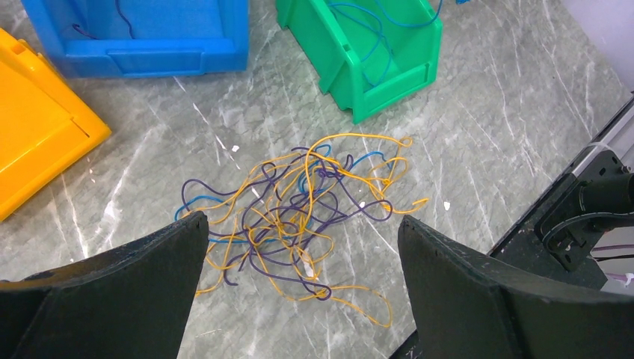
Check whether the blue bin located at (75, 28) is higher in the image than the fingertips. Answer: Yep
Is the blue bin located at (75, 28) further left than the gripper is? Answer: Yep
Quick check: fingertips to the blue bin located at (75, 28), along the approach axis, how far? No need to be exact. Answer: About 183 millimeters
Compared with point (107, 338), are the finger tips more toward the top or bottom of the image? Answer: Top
